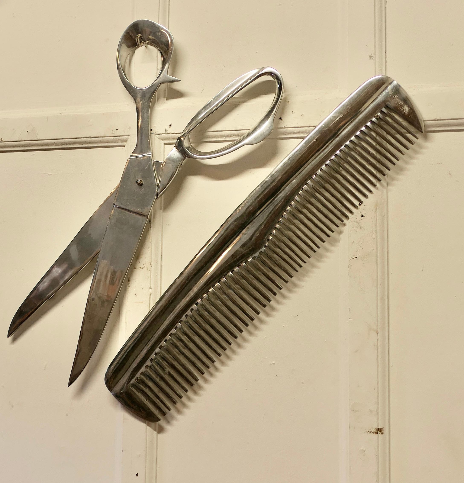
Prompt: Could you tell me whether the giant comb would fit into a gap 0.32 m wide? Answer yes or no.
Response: Yes.

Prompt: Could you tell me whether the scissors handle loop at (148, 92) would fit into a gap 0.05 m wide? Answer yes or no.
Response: No.

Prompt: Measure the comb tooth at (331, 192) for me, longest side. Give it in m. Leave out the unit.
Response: 0.099

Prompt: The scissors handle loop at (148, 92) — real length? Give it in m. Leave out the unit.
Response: 0.255

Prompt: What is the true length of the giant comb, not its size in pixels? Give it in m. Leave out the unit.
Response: 0.757

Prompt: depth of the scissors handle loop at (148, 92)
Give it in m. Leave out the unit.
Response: 1.130

